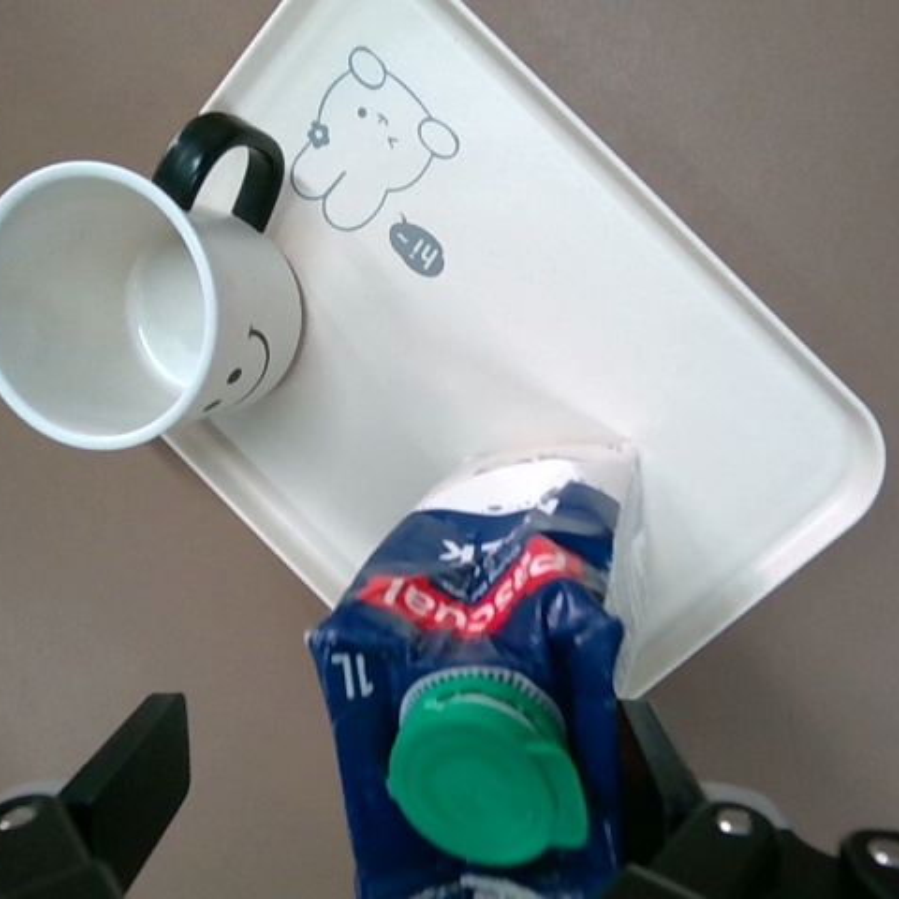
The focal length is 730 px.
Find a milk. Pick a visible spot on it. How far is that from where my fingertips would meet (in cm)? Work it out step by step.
Where the fingertips would meet: at (408, 716), depth ≈ 16.4 cm
Milk: at (478, 637), depth ≈ 13.7 cm
Forward = object depth - fingertip depth = 13.7 - 16.4 = -2.7 cm
Right of the fingertips ≈ 1.5 cm
Down from the fingertips ≈ -2.5 cm
Distance = √(forward² + right² + down²) = √((-2.7)² + 1.5² + (-2.5)²) = 4.0 cm
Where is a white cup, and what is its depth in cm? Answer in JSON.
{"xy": [132, 309], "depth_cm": 32.2}
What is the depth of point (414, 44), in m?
0.289
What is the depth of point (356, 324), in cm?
31.5
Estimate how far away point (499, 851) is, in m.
0.130
